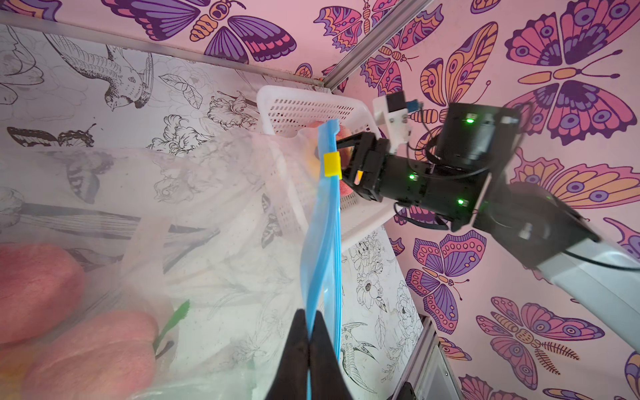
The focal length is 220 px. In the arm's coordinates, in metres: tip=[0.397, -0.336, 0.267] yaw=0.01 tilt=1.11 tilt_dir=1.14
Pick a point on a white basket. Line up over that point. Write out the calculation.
White basket: at (290, 107)
Where the gripper would land: (169, 321)
Gap right in the picture ≈ 0.094 m
Gap up in the picture ≈ 0.318 m
Picture right, in the arm's axes = (cos(yaw), sin(yaw)) = (cos(0.01), sin(0.01)) = (1.000, 0.010)
Picture up, in the arm's axes = (-sin(yaw), cos(yaw)) = (-0.010, 1.000)
Move = gap right × picture right + gap up × picture up = 0.094 × (1.000, 0.010) + 0.318 × (-0.010, 1.000) = (0.091, 0.319) m
Goal = tip + move = (0.397, -0.336) + (0.091, 0.319) = (0.488, -0.017) m
Distance to move = √(0.091² + 0.319²) = 0.332 m
Lined up before moving (within 0.02 m)? 0.332 ≥ 0.02, so no
